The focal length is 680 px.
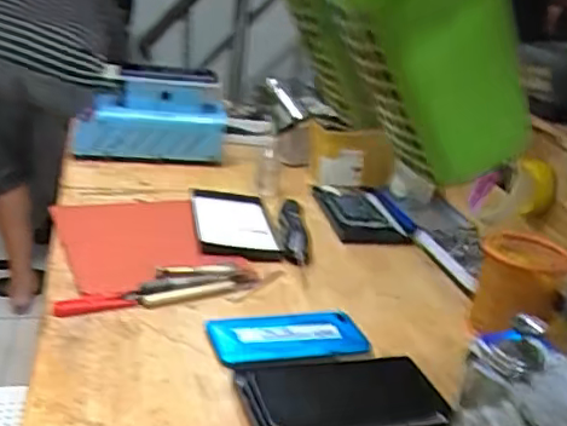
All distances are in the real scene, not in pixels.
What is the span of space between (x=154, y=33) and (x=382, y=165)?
0.808 m

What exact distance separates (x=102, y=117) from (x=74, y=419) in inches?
24.59

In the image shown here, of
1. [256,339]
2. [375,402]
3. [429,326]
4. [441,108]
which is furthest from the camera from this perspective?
[429,326]

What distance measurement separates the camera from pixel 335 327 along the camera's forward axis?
0.673 meters

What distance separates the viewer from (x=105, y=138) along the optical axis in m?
1.042

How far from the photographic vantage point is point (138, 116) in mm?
1056

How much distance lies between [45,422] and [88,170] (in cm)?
60.4

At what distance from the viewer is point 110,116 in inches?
41.18

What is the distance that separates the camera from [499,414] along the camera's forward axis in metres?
0.415

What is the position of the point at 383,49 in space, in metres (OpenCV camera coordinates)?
(0.046, -0.075, 0.316)

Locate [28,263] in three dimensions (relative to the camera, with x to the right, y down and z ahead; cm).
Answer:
(-75.9, 14.9, 198.9)

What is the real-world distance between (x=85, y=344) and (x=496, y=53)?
0.451 m

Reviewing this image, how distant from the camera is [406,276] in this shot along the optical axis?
0.813 meters

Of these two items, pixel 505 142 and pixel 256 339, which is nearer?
pixel 505 142

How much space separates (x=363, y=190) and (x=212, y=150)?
0.248 m

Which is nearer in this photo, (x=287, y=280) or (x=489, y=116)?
(x=489, y=116)

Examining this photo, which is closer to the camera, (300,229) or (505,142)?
(505,142)

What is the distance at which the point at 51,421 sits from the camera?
0.511 meters

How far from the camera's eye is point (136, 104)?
107.1cm

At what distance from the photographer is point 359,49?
13.40 inches

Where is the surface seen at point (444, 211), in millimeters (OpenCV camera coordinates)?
(229, -2, 973)

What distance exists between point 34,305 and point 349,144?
1211 mm

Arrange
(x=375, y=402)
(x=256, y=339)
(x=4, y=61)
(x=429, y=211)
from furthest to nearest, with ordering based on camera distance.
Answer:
(x=4, y=61)
(x=429, y=211)
(x=256, y=339)
(x=375, y=402)
